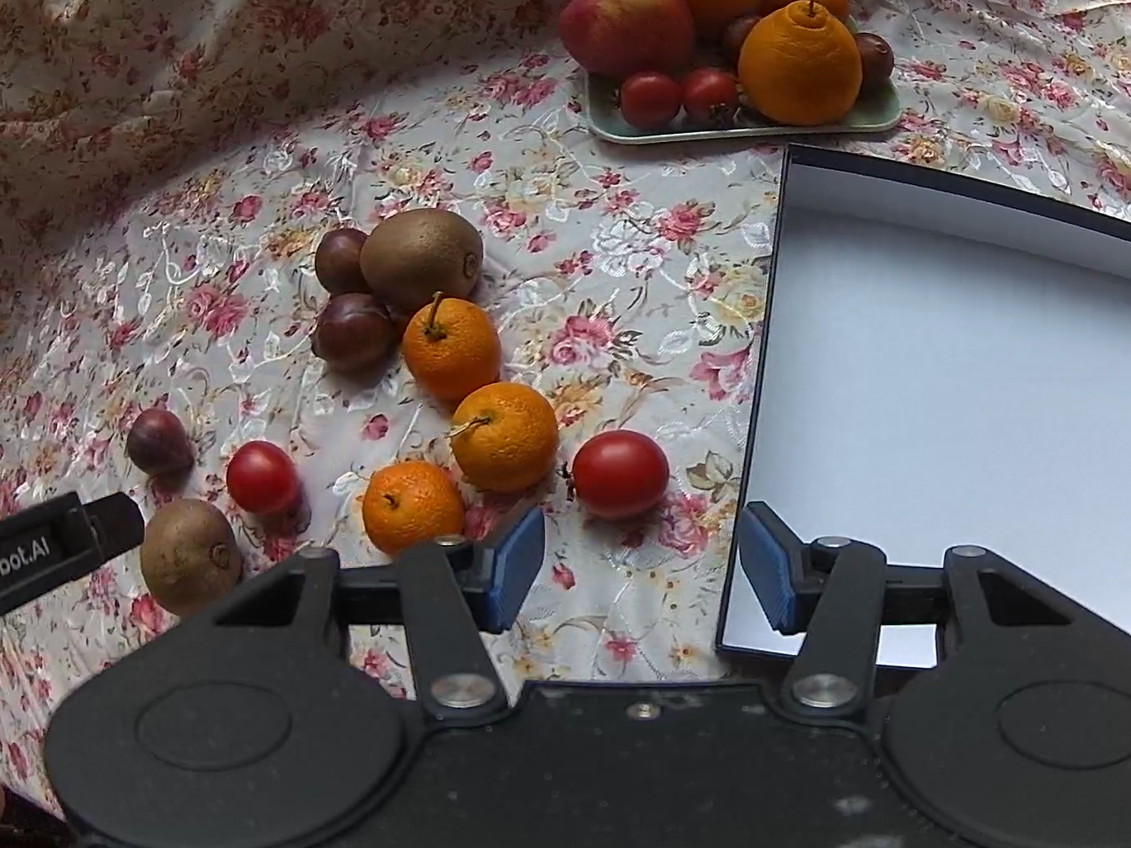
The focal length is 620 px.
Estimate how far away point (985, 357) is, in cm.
24.9
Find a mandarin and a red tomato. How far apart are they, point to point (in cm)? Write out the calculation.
Mandarin: pixel (504, 427), depth ≈ 21.6 cm
Red tomato: pixel (619, 468), depth ≈ 21.4 cm
Offset across the image ≈ 4.4 cm
Depth offset = 21.6 - 21.4 = 0.2 cm
Straight-line distance = √(offset across the image² + depth offset²) = √(4.4² + 0.2²) = 4.4 cm
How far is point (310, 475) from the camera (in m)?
0.24
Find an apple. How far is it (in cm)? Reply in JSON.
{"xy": [628, 21], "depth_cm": 28.7}
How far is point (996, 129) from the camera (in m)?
0.32
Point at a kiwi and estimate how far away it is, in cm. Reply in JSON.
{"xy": [422, 252], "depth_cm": 24.8}
